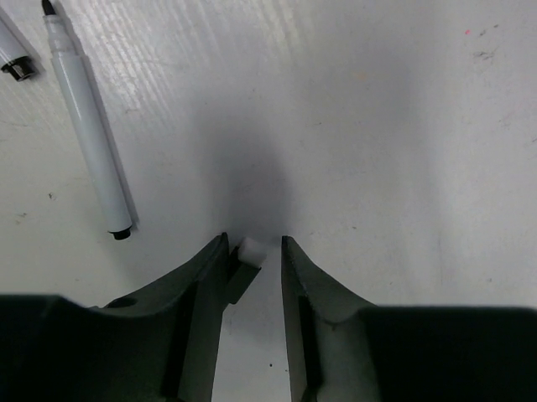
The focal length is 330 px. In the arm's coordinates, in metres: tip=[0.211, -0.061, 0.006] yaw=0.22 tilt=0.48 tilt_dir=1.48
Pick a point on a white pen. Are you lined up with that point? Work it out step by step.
White pen: at (68, 64)
Where the gripper would land: (253, 238)
Offset right in the picture ≈ -0.062 m
Offset up in the picture ≈ 0.074 m
Picture right, in the arm's axes = (cos(yaw), sin(yaw)) = (cos(0.22), sin(0.22)) = (0.976, 0.218)
Picture up, in the arm's axes = (-sin(yaw), cos(yaw)) = (-0.218, 0.976)
Move = offset right × picture right + offset up × picture up = -0.062 × (0.976, 0.218) + 0.074 × (-0.218, 0.976) = (-0.077, 0.059) m
Target = tip + move = (0.211, -0.061) + (-0.077, 0.059) = (0.134, -0.002) m
Distance to move = √((-0.077)² + 0.059²) = 0.097 m
Lined up (within 0.02 m)? 0.097 ≥ 0.02, so no
